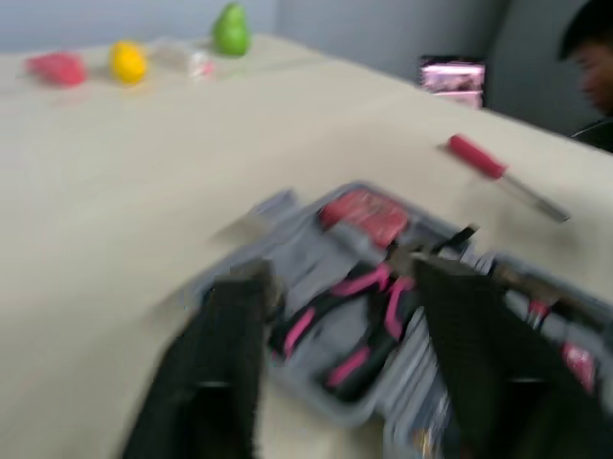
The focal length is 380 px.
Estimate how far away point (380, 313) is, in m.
0.23
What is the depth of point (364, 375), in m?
0.18
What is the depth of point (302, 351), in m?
0.19
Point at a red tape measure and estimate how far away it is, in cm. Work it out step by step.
Pixel: (369, 213)
Edges: (329, 202), (403, 230)
Apparent span = sqrt((403 - 329)^2 + (230 - 202)^2) = 79 px
Physical span: about 6.1 cm
Distance from the camera = focal length * physical span / apparent span = 380 * 6.1 / 79 = 29.3 cm
